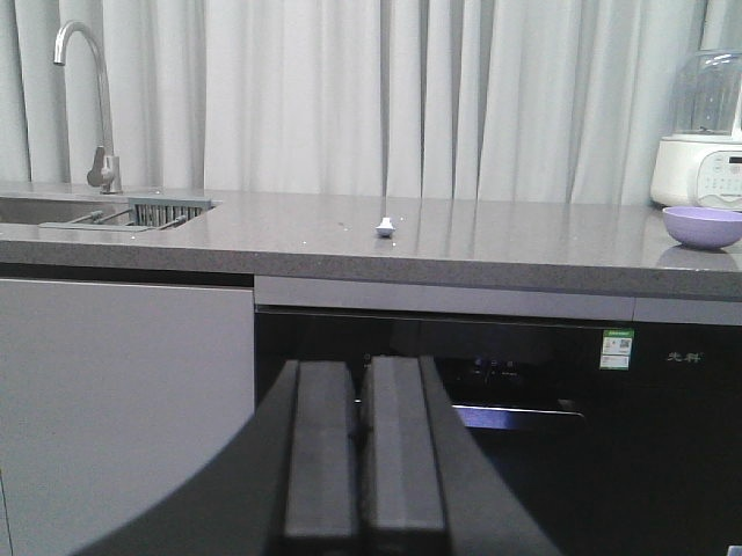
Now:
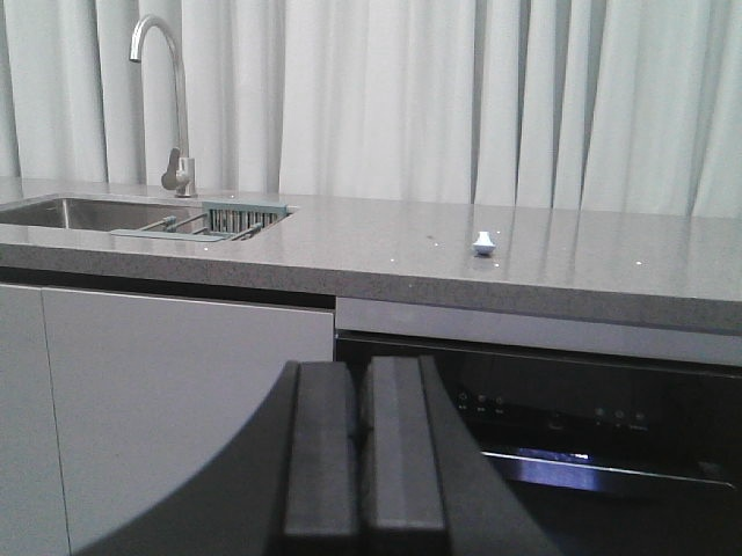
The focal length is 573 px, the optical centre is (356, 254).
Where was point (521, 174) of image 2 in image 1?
[425, 169]
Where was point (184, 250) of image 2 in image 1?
[111, 240]
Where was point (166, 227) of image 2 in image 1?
[93, 221]
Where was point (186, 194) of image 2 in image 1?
[111, 190]
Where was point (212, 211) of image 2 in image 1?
[138, 206]
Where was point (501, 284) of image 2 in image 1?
[395, 259]
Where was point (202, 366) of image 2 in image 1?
[132, 344]
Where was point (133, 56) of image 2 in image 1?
[57, 59]
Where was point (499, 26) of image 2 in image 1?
[401, 36]
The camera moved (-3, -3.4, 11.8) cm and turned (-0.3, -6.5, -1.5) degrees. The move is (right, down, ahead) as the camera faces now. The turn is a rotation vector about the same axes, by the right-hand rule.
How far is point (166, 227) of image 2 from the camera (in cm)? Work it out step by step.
Match in image 1: (93, 221)
Lens distortion: small
With the camera's turn undone = (93, 221) rotated by (0.3, 6.5, 1.5) degrees = (169, 214)
Disparity in y = 214 - 227 = -13 px
Pixels from centre = 214 - 254 = -40 px
Depth = (focal length * move down - pixels from centre * move ahead) / disparity = (573 * (-3.4) - (-40) * 11.8) / (-13) = (-1948.2 - (-472)) / (-13) = -1476.2 / (-13) = 113.6 cm
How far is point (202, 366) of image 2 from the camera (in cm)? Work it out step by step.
Match in image 1: (132, 344)
Lens distortion: small
With the camera's turn undone = (132, 344) rotated by (0.3, 6.5, 1.5) degrees = (202, 333)
Disparity in y = 333 - 366 = -33 px
Pixels from centre = 333 - 254 = 79 px
Depth = (focal length * move down - pixels from centre * move ahead) / disparity = (573 * (-3.4) - 79 * 11.8) / (-33) = (-1948.2 - 932.2) / (-33) = -2880.4 / (-33) = 87.3 cm
